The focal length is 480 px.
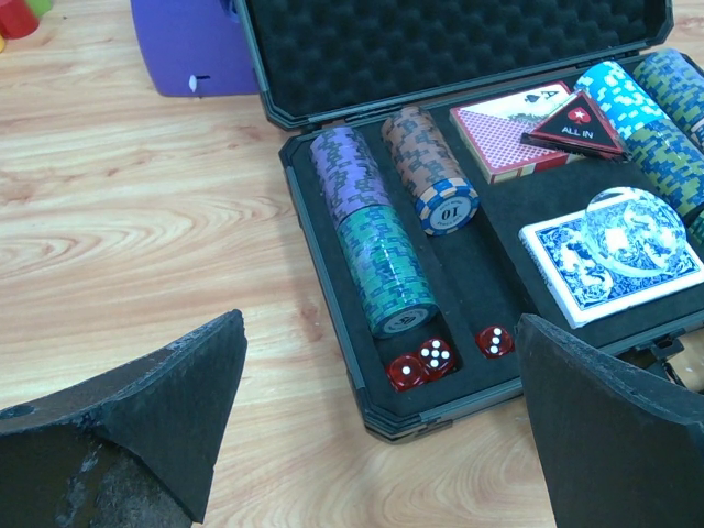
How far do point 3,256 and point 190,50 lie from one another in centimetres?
21.1

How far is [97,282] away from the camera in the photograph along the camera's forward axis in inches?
13.42

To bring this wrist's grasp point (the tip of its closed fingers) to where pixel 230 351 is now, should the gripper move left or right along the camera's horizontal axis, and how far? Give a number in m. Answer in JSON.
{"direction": "left", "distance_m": 0.043}

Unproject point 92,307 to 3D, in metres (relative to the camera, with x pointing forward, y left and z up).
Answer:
(0.332, 0.174, -0.029)

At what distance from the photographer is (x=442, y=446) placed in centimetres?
27.3

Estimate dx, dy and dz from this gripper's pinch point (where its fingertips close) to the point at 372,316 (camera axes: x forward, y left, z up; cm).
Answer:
(10.7, -0.2, -0.9)

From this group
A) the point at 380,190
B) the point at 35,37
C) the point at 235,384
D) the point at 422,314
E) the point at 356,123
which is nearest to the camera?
the point at 235,384

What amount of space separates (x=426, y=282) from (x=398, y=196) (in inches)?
2.58

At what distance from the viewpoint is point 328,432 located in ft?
0.92

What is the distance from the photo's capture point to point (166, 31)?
38.5 cm

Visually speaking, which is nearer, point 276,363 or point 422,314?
point 422,314

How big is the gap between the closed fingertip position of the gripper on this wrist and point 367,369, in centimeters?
10.5

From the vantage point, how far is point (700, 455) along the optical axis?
0.06 meters

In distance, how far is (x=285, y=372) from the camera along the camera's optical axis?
11.86 inches

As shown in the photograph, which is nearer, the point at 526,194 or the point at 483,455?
the point at 483,455

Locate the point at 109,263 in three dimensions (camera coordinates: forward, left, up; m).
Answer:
(0.348, 0.171, 0.000)

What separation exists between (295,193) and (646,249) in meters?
0.21

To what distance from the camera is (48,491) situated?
0.06 metres

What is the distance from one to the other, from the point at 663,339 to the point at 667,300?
2.3 centimetres

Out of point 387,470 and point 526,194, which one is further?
point 526,194

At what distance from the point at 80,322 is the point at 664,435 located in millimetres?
343

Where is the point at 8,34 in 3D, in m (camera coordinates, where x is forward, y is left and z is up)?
(0.475, 0.327, 0.219)

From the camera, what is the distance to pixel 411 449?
0.27 meters

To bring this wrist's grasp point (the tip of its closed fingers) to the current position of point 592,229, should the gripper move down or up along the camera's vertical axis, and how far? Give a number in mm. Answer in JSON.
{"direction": "up", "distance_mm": 39}

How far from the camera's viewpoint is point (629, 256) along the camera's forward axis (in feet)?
0.84

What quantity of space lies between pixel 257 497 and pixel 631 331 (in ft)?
0.74

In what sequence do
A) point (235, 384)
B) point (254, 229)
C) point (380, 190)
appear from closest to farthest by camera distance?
point (235, 384), point (380, 190), point (254, 229)
